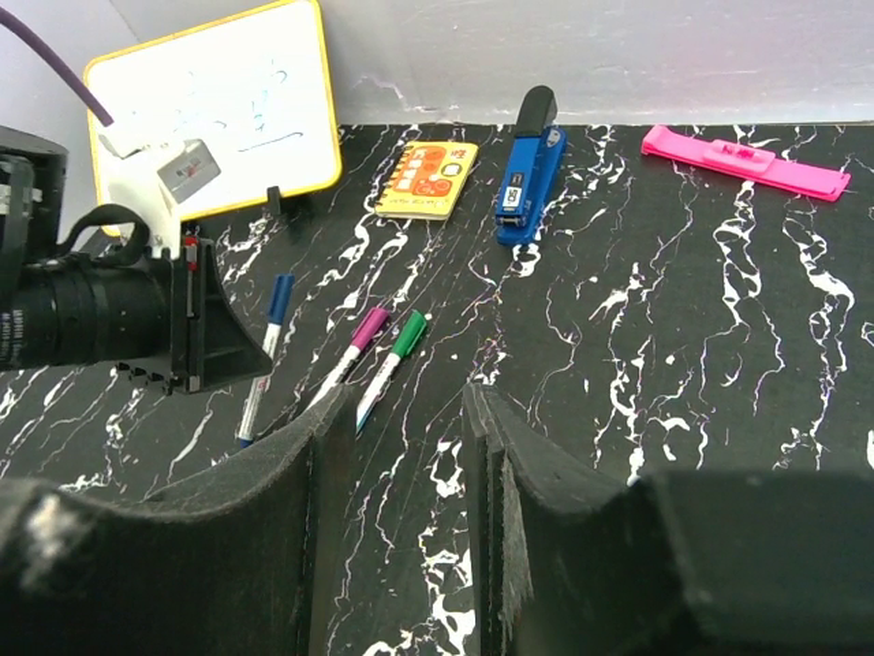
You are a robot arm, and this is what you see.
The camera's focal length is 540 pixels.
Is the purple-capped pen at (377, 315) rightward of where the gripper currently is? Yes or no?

no

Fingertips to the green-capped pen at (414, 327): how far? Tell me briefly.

Looks like 28.4 cm.

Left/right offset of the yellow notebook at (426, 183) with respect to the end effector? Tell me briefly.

Roughly 0.3 cm right for the yellow notebook at (426, 183).

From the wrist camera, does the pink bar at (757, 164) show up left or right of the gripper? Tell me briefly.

Hmm, right.

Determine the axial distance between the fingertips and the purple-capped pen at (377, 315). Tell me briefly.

21.7 cm.

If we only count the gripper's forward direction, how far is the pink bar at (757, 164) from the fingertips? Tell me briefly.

Around 29.1 cm to go.

